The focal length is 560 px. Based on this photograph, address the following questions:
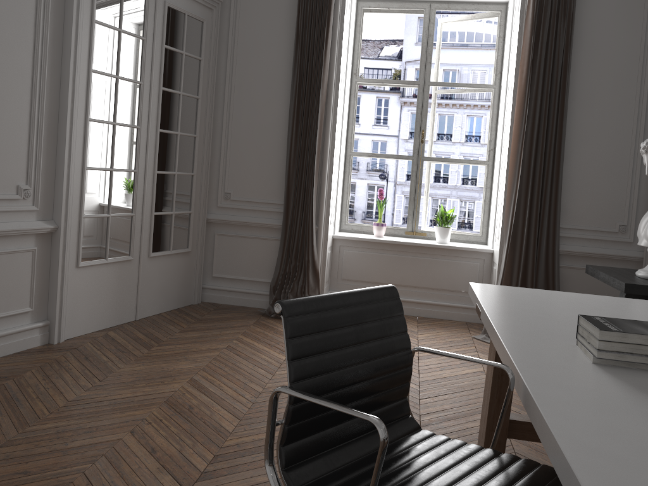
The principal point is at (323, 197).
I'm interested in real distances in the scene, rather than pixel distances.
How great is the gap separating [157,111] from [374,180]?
453 centimetres

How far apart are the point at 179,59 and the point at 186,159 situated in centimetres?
84

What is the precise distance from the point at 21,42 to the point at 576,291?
4.48 metres

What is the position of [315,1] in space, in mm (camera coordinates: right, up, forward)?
(-74, 1702, 4858)

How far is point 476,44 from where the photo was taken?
815cm

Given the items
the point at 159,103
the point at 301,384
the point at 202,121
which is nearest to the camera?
the point at 301,384

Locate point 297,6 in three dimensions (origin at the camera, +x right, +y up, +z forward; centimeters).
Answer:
(-23, 167, 490)

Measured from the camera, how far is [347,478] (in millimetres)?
1360

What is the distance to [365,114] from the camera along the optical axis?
27.6 ft

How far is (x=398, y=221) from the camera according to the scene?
8409 millimetres

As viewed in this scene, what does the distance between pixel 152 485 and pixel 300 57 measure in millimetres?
3658

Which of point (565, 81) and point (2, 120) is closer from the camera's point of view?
point (2, 120)

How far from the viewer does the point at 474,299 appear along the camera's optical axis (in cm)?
260

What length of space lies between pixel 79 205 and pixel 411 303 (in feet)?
9.86

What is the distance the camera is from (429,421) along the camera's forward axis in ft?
9.60

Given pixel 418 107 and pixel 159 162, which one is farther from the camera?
pixel 418 107

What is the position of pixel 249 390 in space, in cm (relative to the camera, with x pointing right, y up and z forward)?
(-42, -109, 317)

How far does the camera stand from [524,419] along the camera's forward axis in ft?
8.25

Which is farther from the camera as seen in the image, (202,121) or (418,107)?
(418,107)

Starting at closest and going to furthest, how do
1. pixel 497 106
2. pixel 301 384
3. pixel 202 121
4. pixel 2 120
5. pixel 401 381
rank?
pixel 301 384 < pixel 401 381 < pixel 2 120 < pixel 202 121 < pixel 497 106

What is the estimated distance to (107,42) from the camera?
392 centimetres

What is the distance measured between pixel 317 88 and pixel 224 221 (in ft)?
4.82

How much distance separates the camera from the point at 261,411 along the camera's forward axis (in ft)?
9.51
